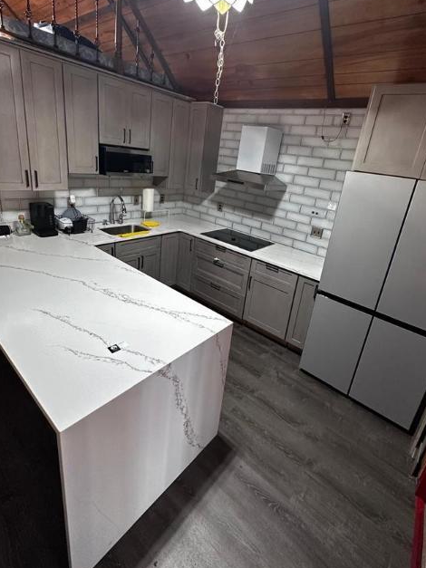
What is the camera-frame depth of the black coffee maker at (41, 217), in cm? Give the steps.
Edges: (43, 201), (43, 237)
Actual span across the line of sight ≈ 32.9 cm
Span in pixels = 237 - 201 = 36 px
Focal length ≈ 280 px
Depth = focal length * actual span / span in pixels = 280 * 32.9 / 36 = 255.9 cm
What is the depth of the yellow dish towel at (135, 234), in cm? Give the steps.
Edges: (118, 236), (149, 233)
Actual span across the line of sight ≈ 33.7 cm
Span in pixels = sqrt((149 - 118)^2 + (236 - 233)^2) = 31 px
Depth = focal length * actual span / span in pixels = 280 * 33.7 / 31 = 304.4 cm
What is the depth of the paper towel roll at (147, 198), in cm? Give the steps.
Edges: (148, 187), (148, 212)
Actual span across the line of sight ≈ 29.6 cm
Span in pixels = 212 - 187 = 25 px
Depth = focal length * actual span / span in pixels = 280 * 29.6 / 25 = 331.5 cm
